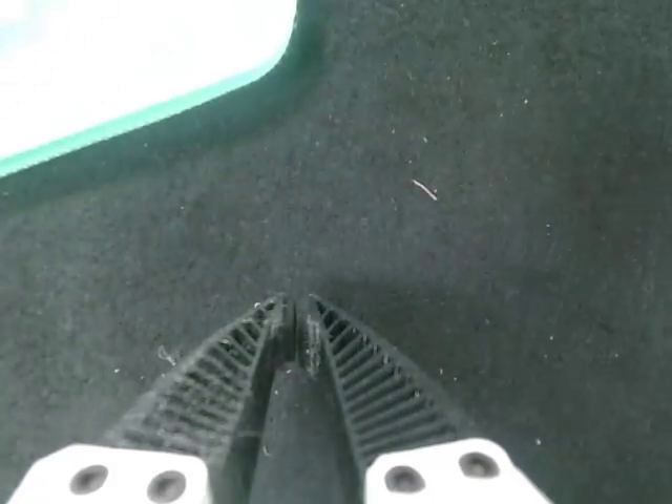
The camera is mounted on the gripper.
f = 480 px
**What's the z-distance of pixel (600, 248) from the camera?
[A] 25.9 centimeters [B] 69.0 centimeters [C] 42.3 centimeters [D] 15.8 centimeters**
[D] 15.8 centimeters

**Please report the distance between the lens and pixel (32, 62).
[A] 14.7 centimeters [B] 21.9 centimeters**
[A] 14.7 centimeters

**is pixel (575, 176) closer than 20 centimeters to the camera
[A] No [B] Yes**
[B] Yes

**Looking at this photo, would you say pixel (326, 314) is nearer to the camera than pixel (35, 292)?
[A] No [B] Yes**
[B] Yes

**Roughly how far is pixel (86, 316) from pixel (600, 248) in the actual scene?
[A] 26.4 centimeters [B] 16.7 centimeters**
[B] 16.7 centimeters

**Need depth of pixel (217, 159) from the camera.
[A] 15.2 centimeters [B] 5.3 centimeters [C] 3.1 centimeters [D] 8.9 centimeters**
[A] 15.2 centimeters

